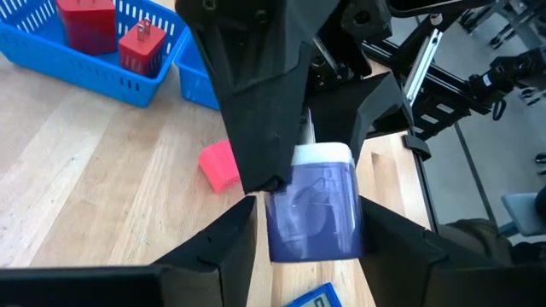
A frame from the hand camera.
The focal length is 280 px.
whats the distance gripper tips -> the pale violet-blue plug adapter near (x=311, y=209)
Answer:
27 mm
